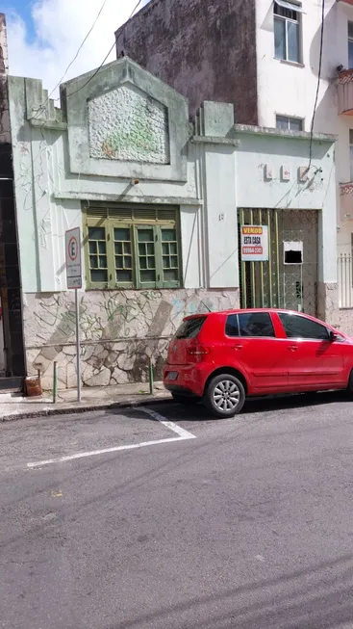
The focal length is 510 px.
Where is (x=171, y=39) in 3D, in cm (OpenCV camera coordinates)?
(-18, -1022, 1908)

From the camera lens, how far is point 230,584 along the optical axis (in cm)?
334

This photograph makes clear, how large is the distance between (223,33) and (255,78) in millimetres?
2265

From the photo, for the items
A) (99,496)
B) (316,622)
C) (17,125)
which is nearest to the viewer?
(316,622)

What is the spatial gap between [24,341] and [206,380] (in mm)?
4591

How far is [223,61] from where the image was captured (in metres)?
16.9

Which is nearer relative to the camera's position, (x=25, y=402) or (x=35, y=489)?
(x=35, y=489)

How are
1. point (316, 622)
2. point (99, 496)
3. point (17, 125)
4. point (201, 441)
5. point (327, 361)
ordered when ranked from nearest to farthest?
point (316, 622)
point (99, 496)
point (201, 441)
point (327, 361)
point (17, 125)

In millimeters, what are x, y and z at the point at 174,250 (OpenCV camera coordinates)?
(-46, -1526, 12297)

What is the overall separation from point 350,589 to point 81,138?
1005cm

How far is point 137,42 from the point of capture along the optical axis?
2105 centimetres

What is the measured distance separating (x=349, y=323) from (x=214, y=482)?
11169 mm

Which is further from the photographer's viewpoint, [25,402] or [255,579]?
[25,402]

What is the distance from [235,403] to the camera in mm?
8102

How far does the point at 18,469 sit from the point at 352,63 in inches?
718

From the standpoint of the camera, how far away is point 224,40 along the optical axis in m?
16.8

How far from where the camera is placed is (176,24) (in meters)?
18.8

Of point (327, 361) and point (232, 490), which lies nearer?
point (232, 490)

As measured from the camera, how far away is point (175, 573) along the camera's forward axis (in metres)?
3.48

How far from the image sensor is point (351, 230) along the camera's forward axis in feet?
57.1

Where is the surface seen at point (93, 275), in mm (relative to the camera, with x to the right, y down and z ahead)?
(-1847, -859, 11422)

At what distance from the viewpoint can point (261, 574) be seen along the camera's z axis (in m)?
3.44

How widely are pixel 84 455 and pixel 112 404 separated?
3.17 metres
